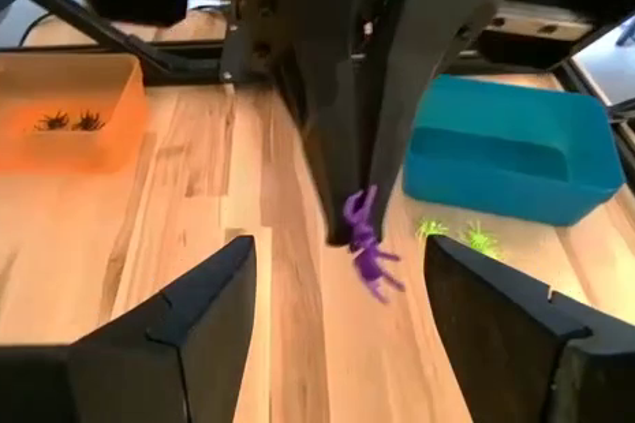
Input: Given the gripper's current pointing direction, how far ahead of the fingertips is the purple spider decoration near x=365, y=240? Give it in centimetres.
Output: 1.3
